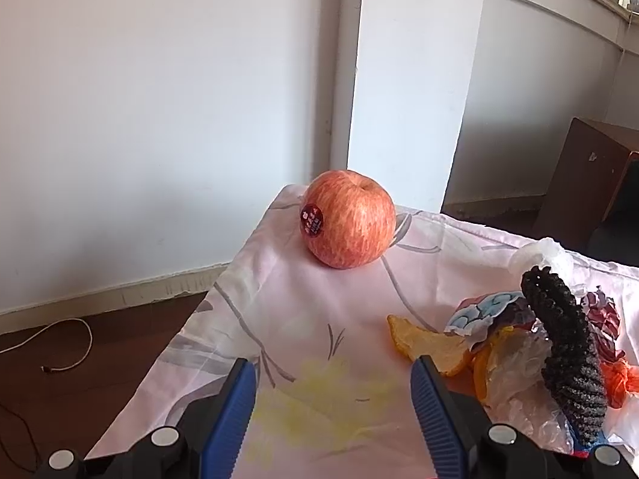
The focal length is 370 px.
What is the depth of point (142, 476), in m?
0.061
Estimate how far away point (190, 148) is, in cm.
70.3
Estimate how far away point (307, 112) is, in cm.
74.2
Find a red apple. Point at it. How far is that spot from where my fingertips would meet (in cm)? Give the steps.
Where the fingertips would meet: at (335, 368), depth ≈ 13.1 cm
Red apple: at (346, 221), depth ≈ 28.1 cm
Ahead = object depth - fingertip depth = 28.1 - 13.1 = 15.0 cm
Right of the fingertips ≈ 0.8 cm
Down from the fingertips ≈ -7.4 cm
Distance = √(ahead² + right² + down²) = √(15.0² + 0.8² + (-7.4)²) = 16.7 cm
